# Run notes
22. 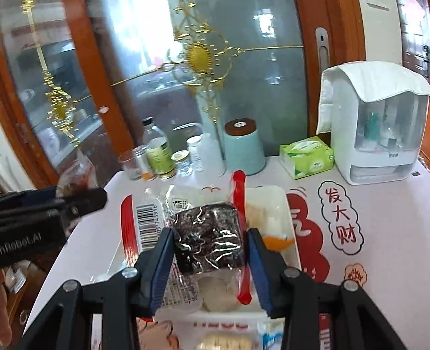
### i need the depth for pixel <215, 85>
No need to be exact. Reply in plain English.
The camera depth at pixel <215, 85> is 56 centimetres.

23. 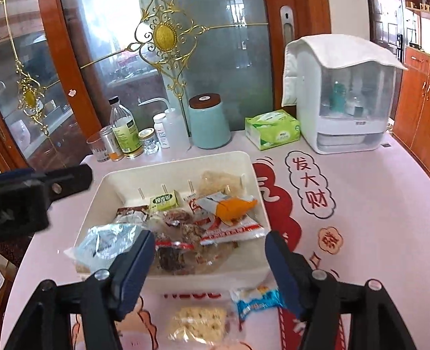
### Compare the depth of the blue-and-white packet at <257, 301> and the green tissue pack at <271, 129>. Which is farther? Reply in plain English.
Of the two, the blue-and-white packet at <257, 301> and the green tissue pack at <271, 129>, the farther is the green tissue pack.

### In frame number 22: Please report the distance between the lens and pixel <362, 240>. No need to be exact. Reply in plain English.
Looking through the camera, pixel <362, 240> is about 33 centimetres away.

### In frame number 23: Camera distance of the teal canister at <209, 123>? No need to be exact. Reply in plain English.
From where the picture was taken, the teal canister at <209, 123> is about 53 centimetres away.

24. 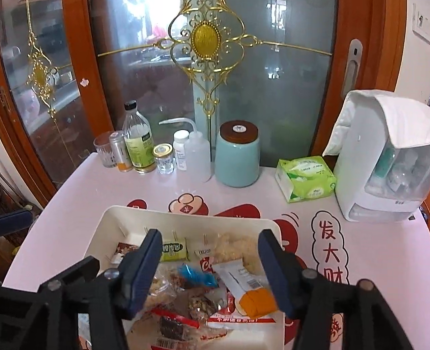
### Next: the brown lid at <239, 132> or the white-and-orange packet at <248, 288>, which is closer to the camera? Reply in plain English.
Weighing the brown lid at <239, 132> against the white-and-orange packet at <248, 288> for camera distance, the nearer is the white-and-orange packet.

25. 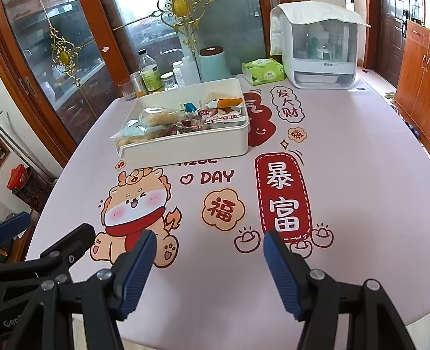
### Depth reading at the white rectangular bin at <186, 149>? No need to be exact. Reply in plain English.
From the lens, the white rectangular bin at <186, 149> is about 44 centimetres away.

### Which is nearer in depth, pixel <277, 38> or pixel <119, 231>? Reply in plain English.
In this photo, of pixel <277, 38> and pixel <119, 231>, the one closer to the camera is pixel <119, 231>.

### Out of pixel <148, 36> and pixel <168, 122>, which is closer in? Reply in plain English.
Of pixel <148, 36> and pixel <168, 122>, the lower depth value goes to pixel <168, 122>.

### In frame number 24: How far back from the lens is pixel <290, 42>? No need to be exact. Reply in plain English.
Pixel <290, 42> lies at roughly 37 centimetres from the camera.

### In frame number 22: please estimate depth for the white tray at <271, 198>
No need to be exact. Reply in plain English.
The white tray at <271, 198> is at a depth of 40 centimetres.

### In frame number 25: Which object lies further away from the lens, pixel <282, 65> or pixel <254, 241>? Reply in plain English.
Looking at pixel <282, 65> and pixel <254, 241>, the one further back is pixel <282, 65>.

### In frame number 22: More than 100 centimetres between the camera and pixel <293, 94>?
no

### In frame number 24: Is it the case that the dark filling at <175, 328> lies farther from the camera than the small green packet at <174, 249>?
no

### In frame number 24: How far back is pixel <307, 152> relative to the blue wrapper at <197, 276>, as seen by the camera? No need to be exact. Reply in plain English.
Subtracting the depth of the blue wrapper at <197, 276> from that of pixel <307, 152> gives 26 centimetres.

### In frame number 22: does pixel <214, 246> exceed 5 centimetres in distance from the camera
yes

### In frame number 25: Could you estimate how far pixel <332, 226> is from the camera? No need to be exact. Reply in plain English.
From where the picture was taken, pixel <332, 226> is about 32 centimetres away.

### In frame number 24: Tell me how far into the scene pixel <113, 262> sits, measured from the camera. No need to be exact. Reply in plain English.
The depth of pixel <113, 262> is 34 centimetres.

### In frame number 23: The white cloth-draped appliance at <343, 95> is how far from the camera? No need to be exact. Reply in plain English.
The estimated depth of the white cloth-draped appliance at <343, 95> from the camera is 39 centimetres.

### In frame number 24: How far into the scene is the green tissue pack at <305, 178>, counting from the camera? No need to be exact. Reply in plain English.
The green tissue pack at <305, 178> is at a depth of 44 centimetres.

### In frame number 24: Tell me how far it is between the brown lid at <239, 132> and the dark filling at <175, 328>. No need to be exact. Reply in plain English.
In the real scene, the brown lid at <239, 132> and the dark filling at <175, 328> are separated by 39 centimetres, point to point.

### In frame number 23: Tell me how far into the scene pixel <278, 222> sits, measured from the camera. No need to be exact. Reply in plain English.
From where the picture was taken, pixel <278, 222> is about 37 centimetres away.

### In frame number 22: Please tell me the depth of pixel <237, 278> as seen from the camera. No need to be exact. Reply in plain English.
The z-distance from the camera to pixel <237, 278> is 11 centimetres.

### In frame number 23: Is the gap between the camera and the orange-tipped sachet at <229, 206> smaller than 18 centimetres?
no

